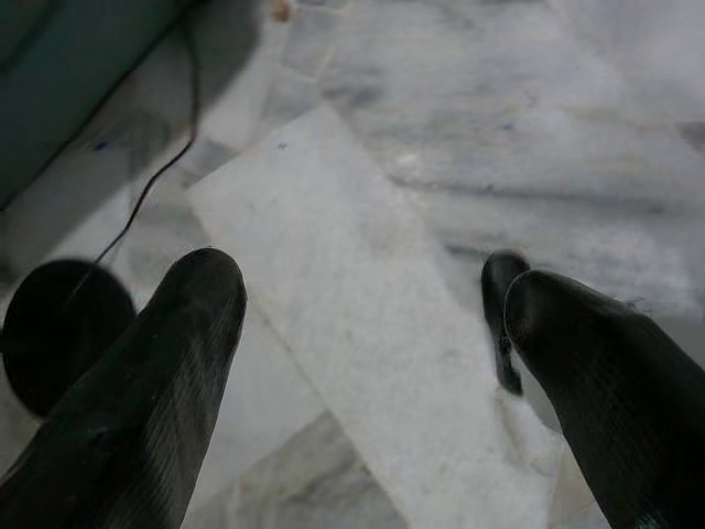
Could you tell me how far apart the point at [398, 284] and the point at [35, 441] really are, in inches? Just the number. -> 23.8
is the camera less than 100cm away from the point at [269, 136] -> Yes.
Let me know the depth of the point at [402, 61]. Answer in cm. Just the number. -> 65.5
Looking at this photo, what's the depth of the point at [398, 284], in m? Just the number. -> 0.650
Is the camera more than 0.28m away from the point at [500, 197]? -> Yes.
